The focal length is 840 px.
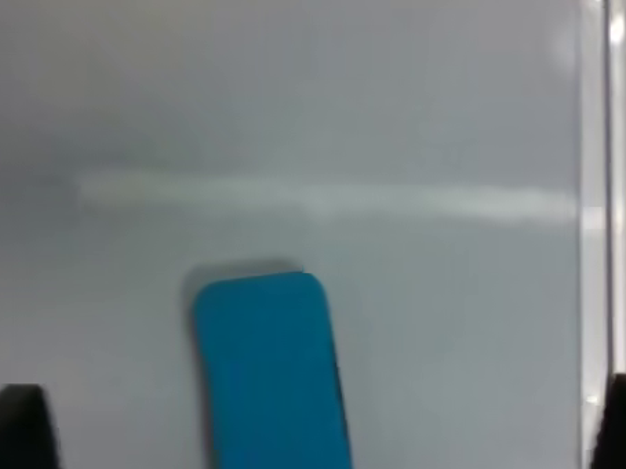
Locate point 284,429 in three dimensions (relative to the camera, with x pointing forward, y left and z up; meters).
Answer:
(0.310, 0.010, -0.072)

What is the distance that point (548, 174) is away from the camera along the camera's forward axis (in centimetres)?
34.1

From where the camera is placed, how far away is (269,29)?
34.8cm

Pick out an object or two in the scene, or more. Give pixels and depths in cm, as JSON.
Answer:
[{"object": "eraser", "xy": [275, 424], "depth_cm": 31.0}]

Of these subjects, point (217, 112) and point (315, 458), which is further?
point (217, 112)

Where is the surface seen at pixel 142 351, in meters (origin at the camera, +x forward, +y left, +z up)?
(0.324, 0.066, -0.045)

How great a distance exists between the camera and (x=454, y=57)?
0.348 meters

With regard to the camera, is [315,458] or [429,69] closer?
[315,458]

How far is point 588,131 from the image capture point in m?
0.343

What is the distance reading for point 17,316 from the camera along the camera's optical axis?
1.062 ft

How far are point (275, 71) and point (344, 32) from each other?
3.3 centimetres

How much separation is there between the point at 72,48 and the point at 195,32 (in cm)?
5.0

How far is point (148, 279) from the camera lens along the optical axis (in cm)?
32.9

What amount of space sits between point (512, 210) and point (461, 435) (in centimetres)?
9.1

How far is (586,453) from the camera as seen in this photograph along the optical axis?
324 millimetres

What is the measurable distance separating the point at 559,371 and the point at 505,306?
32mm

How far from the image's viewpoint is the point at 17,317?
324 mm

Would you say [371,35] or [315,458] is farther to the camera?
[371,35]
